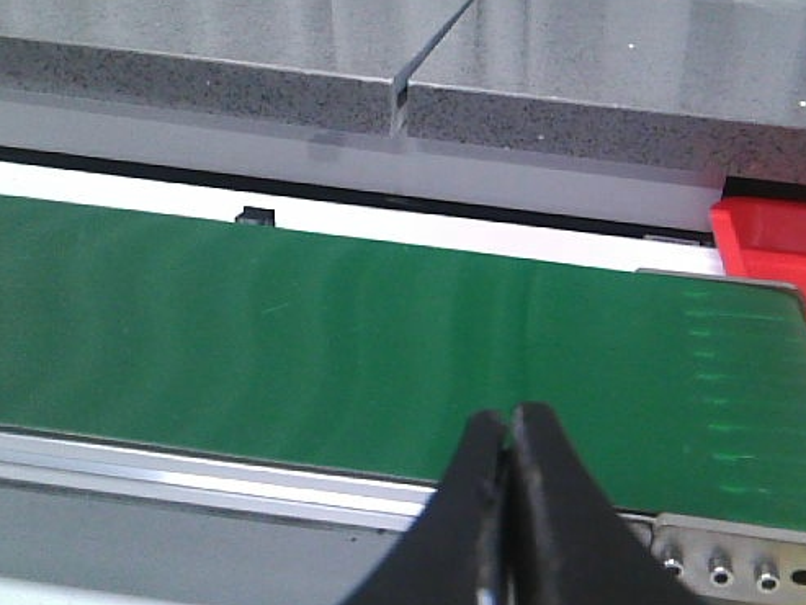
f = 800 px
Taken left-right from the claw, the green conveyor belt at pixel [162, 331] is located 5.3 inches left.
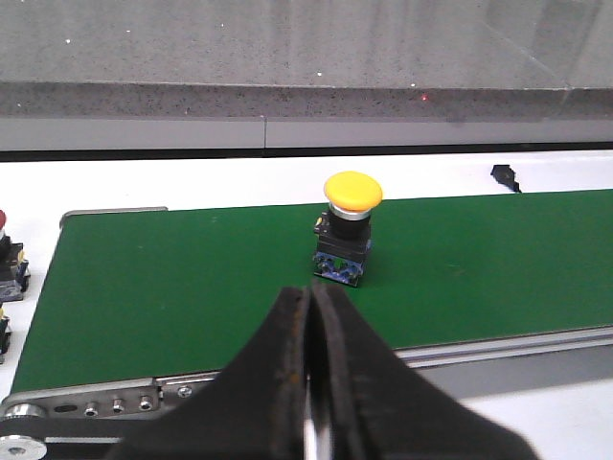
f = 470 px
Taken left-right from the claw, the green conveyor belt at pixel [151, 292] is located 4.0 inches left.
